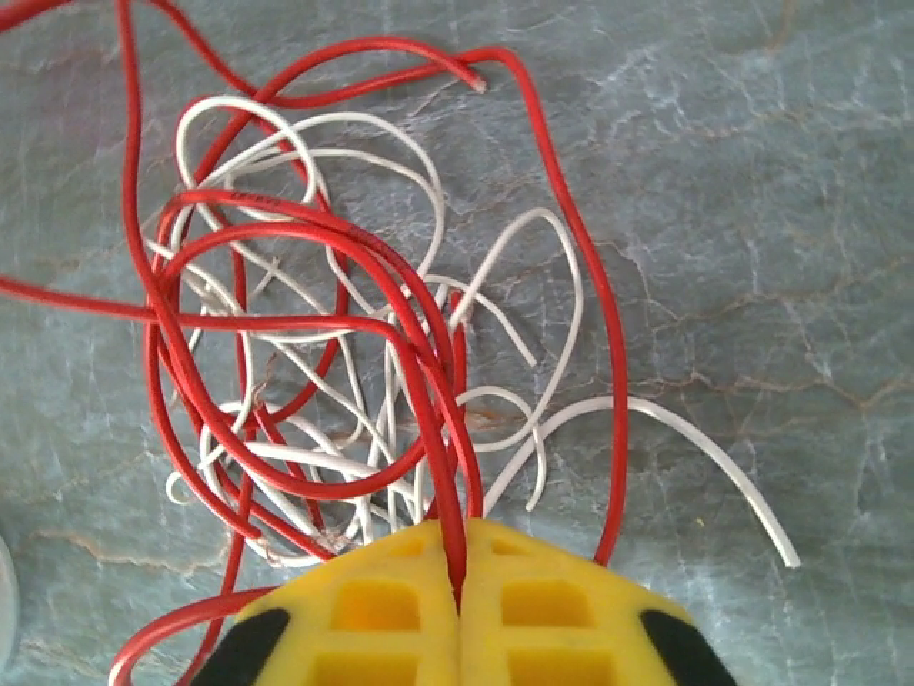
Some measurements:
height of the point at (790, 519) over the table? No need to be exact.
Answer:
about 0 mm
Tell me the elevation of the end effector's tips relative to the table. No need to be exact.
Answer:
about 50 mm
